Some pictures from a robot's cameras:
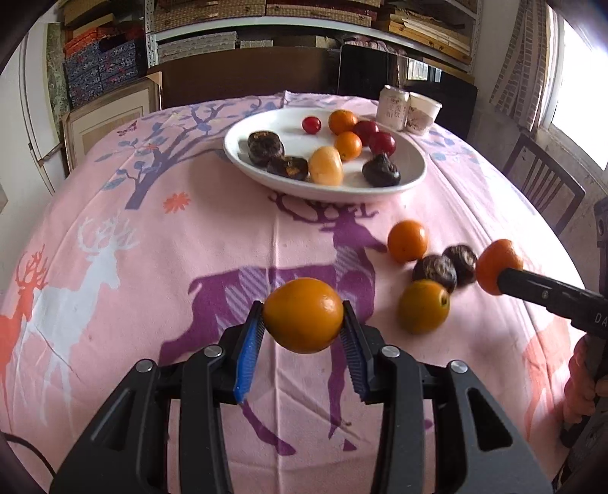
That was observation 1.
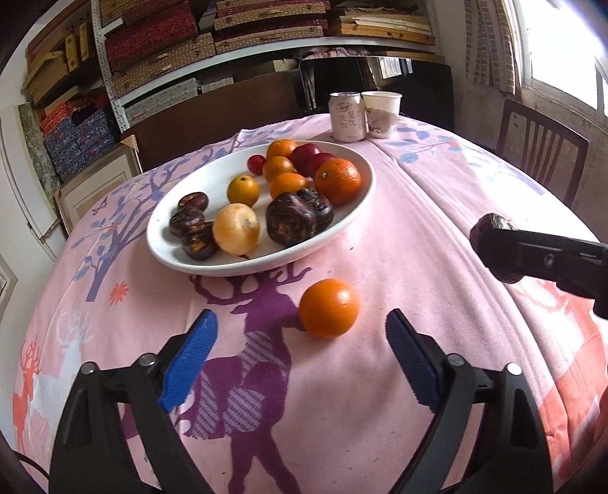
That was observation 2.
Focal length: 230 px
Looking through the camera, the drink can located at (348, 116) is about 345 mm away.
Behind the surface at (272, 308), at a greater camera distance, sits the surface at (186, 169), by 253 mm.
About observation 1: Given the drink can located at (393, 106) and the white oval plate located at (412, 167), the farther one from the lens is the drink can.
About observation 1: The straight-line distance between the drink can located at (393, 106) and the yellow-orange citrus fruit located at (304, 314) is 450 mm.
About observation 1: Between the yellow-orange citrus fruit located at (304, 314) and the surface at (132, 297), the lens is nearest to the yellow-orange citrus fruit located at (304, 314).
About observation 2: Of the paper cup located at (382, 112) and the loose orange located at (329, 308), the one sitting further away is the paper cup.
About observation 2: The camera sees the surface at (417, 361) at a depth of 73 mm.
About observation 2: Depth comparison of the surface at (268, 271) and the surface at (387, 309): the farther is the surface at (268, 271).
